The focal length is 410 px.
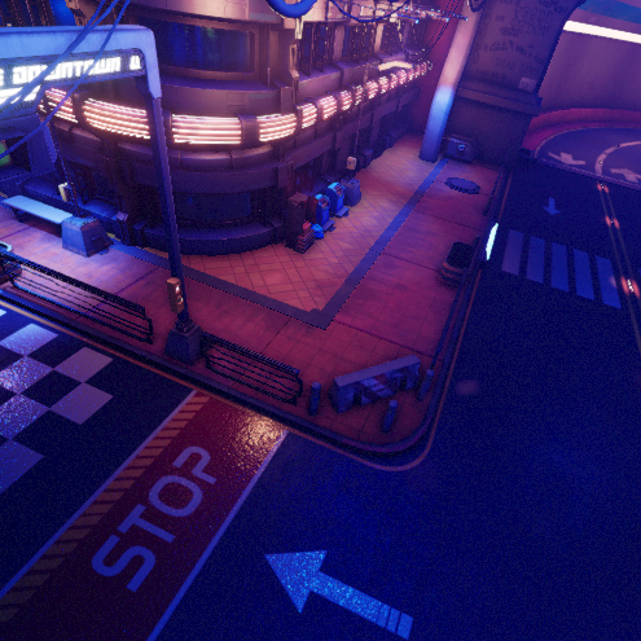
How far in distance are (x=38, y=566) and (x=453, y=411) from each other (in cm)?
938

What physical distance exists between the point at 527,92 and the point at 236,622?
99.4 feet

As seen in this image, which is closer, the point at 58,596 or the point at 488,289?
the point at 58,596

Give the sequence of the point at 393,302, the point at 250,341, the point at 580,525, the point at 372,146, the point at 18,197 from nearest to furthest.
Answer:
1. the point at 580,525
2. the point at 250,341
3. the point at 393,302
4. the point at 18,197
5. the point at 372,146

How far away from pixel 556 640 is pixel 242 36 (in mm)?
16191

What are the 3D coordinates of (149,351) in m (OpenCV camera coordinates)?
(-4.48, 0.84, 11.48)

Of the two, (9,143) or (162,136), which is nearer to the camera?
(9,143)

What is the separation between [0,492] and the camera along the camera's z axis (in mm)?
8566

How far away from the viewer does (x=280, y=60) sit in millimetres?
13010

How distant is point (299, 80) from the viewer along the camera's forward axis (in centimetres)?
1438

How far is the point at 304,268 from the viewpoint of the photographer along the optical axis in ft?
50.2

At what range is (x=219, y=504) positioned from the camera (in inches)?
341

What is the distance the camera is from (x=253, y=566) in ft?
25.6

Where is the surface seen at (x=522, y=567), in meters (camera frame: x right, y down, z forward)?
(4.15, 5.06, 8.07)

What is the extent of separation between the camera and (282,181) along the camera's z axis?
14991 mm

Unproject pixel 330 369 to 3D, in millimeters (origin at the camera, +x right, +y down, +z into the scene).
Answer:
(334, 1383, 11566)

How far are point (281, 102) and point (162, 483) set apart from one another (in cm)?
1123

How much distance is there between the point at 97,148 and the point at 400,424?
1241 centimetres

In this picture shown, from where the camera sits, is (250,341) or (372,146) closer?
(250,341)

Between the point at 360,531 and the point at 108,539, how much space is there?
4.77 metres

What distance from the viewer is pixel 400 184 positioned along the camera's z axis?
22799 mm

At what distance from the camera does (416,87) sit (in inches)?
1154

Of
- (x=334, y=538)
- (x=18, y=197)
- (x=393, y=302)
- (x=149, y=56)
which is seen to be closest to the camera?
(x=149, y=56)
